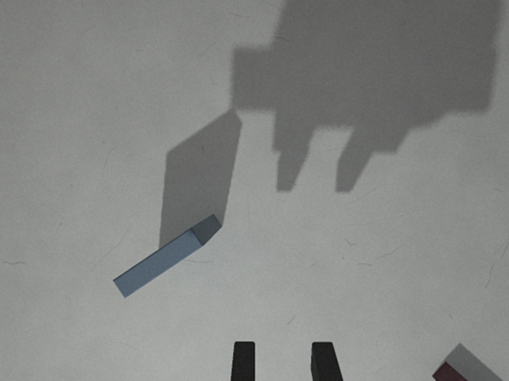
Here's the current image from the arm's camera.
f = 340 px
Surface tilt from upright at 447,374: 0°
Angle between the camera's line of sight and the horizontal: 88°
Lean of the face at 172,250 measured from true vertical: 90°
